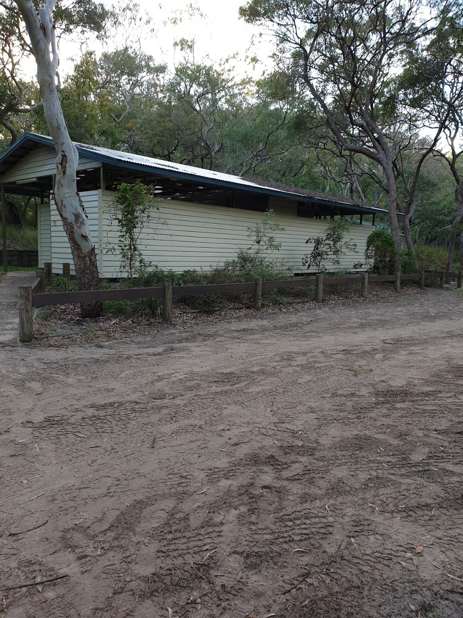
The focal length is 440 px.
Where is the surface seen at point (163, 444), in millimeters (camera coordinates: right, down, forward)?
(-550, 1104, 3611)

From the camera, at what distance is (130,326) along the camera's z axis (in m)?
8.31

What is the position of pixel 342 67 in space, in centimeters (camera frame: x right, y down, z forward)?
(458, -992, 1822)

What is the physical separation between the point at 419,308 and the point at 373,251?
665cm

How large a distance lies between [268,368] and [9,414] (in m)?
3.10

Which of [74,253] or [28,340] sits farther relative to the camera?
[74,253]

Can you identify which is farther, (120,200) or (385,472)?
(120,200)

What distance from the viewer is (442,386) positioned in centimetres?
510

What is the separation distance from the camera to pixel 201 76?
97.3ft

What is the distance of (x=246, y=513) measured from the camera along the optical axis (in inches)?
107

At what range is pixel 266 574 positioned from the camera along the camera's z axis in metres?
2.23

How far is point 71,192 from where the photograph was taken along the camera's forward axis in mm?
8586

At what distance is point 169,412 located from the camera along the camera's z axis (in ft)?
14.1

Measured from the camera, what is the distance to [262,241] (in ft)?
53.8

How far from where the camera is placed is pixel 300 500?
2.83m

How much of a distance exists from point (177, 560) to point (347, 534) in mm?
958

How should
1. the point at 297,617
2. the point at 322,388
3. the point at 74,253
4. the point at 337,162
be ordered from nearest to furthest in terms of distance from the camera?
the point at 297,617 → the point at 322,388 → the point at 74,253 → the point at 337,162

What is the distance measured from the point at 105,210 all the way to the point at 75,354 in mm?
6460

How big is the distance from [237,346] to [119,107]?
28082 millimetres

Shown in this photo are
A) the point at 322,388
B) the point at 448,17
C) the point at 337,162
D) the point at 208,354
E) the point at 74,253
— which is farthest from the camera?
the point at 337,162

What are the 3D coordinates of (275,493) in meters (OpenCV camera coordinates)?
(0.29, 1.21, 2.92)

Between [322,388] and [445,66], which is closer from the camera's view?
[322,388]

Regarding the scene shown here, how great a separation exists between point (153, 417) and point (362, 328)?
20.0 feet
